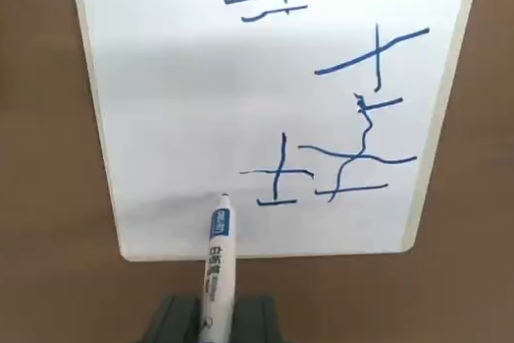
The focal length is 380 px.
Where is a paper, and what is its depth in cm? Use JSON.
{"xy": [281, 82], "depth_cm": 22.9}
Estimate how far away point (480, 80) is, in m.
0.235
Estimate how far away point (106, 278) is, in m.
0.292
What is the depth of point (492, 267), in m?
0.306
